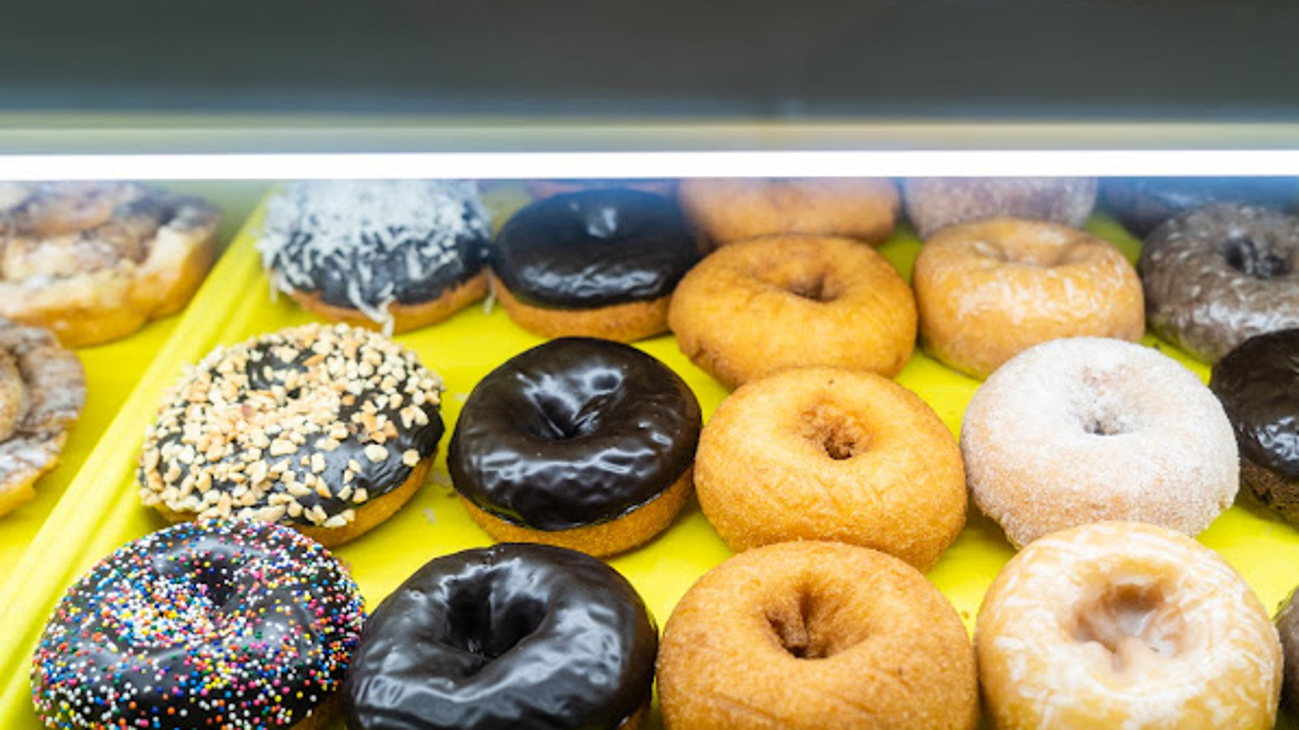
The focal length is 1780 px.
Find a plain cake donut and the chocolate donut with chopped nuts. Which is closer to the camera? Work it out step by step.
Plain cake donut: pixel (816, 676), depth ~ 44.9 cm
Chocolate donut with chopped nuts: pixel (295, 432), depth ~ 53.8 cm
Compare the depths: 44.9 < 53.8
Answer: plain cake donut
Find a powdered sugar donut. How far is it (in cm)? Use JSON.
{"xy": [1097, 441], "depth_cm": 52.5}
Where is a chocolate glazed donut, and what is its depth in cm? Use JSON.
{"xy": [500, 678], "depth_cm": 44.5}
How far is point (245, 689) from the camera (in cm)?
45.4
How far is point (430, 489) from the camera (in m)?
0.56
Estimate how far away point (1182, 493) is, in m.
0.52
